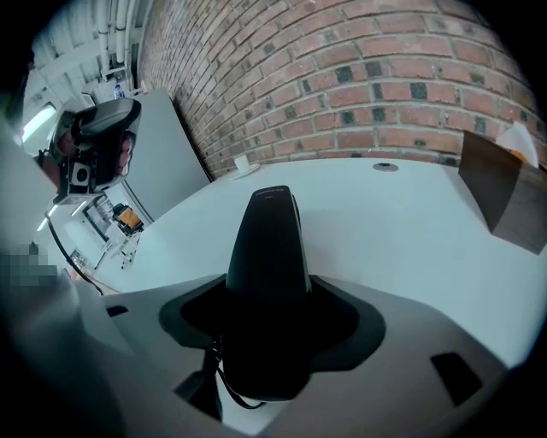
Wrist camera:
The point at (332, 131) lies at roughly 0.328 m from the camera.
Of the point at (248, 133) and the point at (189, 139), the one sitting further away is the point at (189, 139).
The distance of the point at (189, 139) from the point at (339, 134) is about 0.943 m.
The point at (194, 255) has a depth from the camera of 0.201 m.
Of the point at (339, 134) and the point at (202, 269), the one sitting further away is the point at (339, 134).
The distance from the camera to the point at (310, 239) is 0.156 m.
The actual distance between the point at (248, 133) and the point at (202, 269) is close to 0.574 m.
